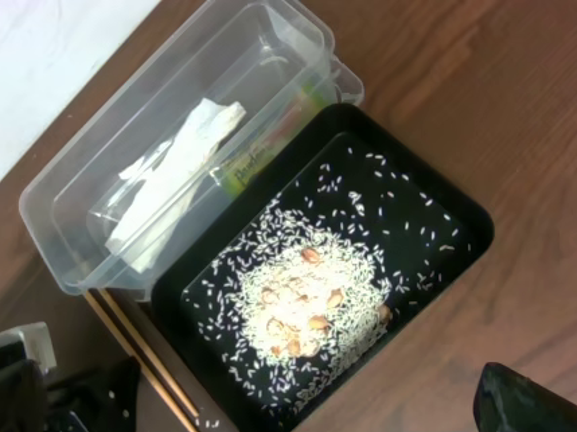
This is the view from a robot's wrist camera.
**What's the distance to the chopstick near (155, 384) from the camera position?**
~0.44 m.

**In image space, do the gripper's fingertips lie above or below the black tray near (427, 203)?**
Below.

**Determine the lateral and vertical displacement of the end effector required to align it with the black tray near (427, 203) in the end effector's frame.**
0.15 m to the right, 0.06 m down.

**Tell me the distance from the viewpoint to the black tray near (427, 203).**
~0.39 m.

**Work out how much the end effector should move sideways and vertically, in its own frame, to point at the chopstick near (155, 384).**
0.10 m to the left, 0.25 m down.

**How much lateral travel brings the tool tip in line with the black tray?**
0.15 m to the right.

